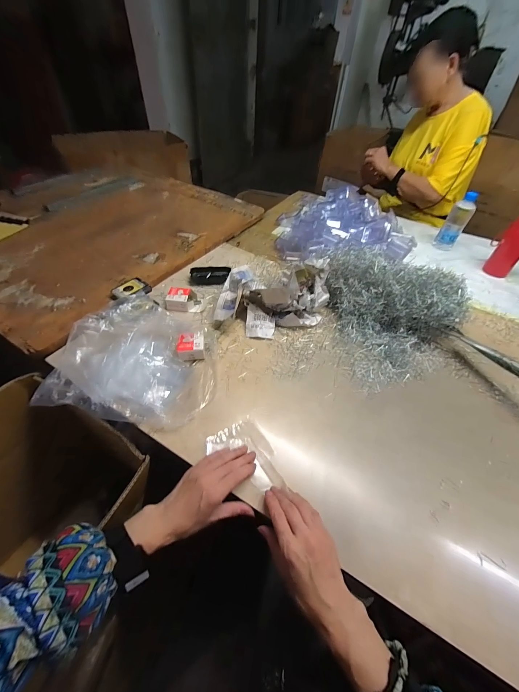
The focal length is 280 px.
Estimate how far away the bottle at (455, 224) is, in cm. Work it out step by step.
Endpoints: (474, 191), (440, 249)
True size ≈ 22.5 cm
Apparent size = √((474 − 440)² + (249 − 191)²) = 67 px
Depth = focal length × true size / apparent size = 280 × 22.5 / 67 = 94.0 cm
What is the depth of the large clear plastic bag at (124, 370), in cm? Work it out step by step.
Endpoints: (39, 388), (214, 388)
True size ≈ 34.7 cm
Apparent size = 214 − 39 = 175 px
Depth = focal length × true size / apparent size = 280 × 34.7 / 175 = 55.5 cm
